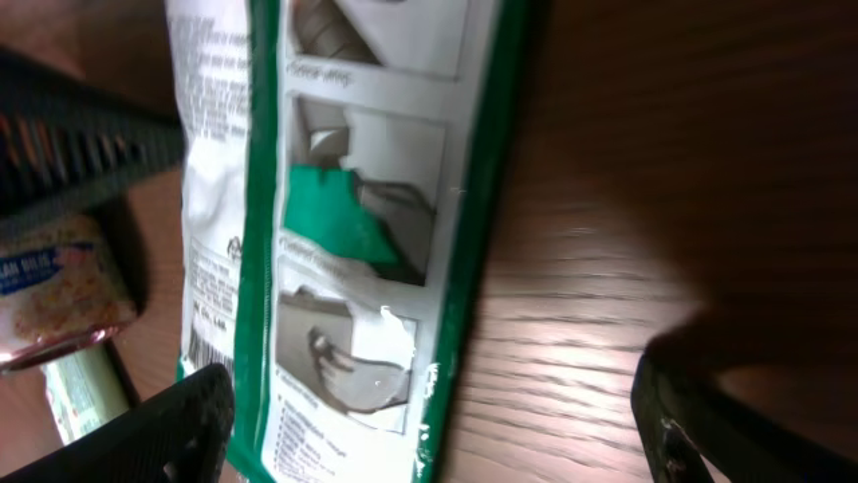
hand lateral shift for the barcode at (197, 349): Left 0.094 meters
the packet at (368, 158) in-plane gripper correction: Left 0.014 meters, then up 0.044 meters
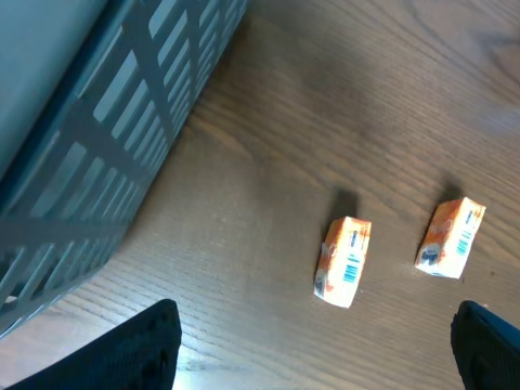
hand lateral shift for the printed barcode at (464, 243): Right 0.141 meters
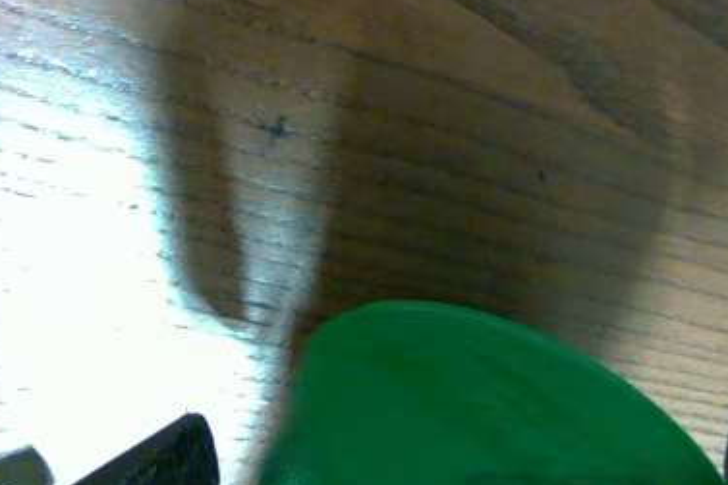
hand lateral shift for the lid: Right 0.005 meters
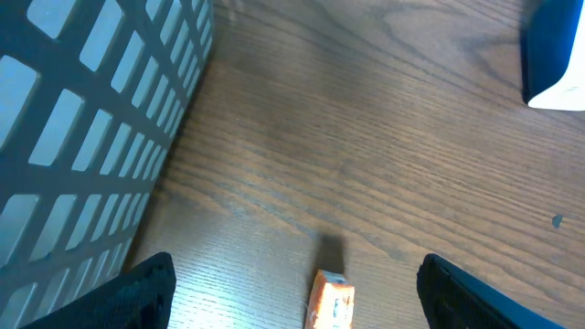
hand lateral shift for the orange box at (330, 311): Right 0.028 meters
